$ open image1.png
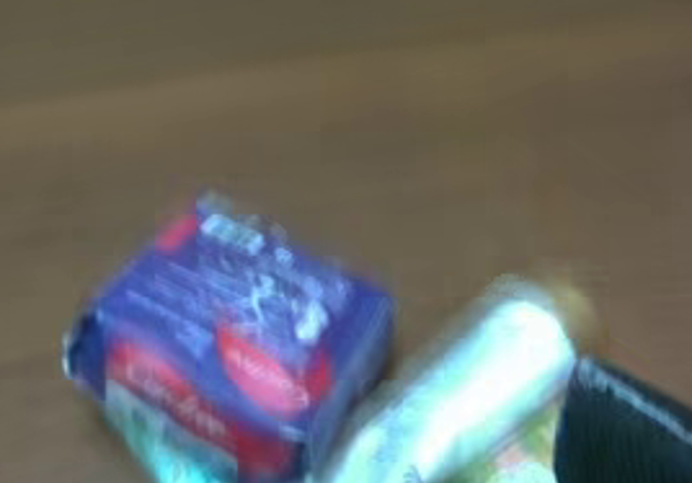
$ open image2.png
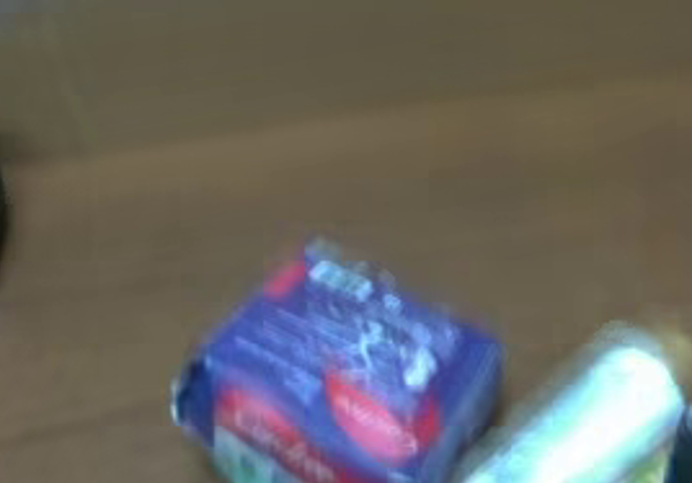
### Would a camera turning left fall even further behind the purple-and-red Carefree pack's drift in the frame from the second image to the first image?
no

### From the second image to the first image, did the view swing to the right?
yes

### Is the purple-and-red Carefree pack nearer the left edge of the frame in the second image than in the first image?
no

